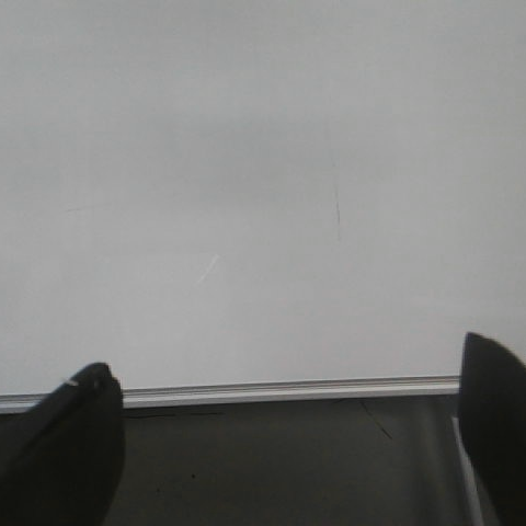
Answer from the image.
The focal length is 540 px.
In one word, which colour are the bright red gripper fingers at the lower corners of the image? Black
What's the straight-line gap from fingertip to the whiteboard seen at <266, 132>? about 9.6 inches
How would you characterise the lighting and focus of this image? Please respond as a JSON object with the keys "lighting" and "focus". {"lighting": "dim", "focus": "slightly soft"}
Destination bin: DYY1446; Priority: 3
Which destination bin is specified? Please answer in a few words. Bin DYY1446
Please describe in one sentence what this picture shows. The picture shows a plain, pale panel with a few faint scratches and a ridged lower edge, above a dark grey area, with two dark gripper fingers at the lower corners.
